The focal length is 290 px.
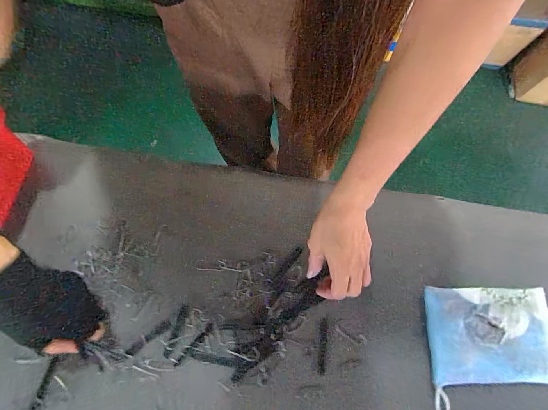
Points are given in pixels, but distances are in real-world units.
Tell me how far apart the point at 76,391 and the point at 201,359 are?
16.0 centimetres

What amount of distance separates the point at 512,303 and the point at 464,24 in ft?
1.181

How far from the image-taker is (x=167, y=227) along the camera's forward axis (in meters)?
0.425

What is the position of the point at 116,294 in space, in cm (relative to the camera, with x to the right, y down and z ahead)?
(-21.7, 12.4, 40.3)

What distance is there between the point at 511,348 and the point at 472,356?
5.3cm

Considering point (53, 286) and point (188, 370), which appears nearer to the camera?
point (53, 286)

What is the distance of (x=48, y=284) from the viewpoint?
1.083 ft

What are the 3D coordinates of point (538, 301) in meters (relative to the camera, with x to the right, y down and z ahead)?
(0.357, 0.130, 0.395)

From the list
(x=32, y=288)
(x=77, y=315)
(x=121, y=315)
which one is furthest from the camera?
(x=121, y=315)

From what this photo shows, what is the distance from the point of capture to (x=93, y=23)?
0.341m

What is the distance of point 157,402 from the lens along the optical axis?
37.1cm

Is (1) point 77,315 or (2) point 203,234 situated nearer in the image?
(1) point 77,315

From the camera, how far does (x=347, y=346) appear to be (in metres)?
0.391

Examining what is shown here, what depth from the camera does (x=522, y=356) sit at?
0.367 m

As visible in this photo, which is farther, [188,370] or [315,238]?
[188,370]

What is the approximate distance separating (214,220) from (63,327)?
8.57 inches

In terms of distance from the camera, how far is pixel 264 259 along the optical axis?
419mm

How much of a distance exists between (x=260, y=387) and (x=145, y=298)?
192 mm

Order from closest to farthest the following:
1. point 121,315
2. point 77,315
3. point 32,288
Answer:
point 32,288
point 77,315
point 121,315

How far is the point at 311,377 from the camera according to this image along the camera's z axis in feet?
1.252

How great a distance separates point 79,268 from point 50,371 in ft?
0.431

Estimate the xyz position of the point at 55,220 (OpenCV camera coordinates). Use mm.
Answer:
(-314, 22, 420)

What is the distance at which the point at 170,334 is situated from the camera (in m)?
0.389
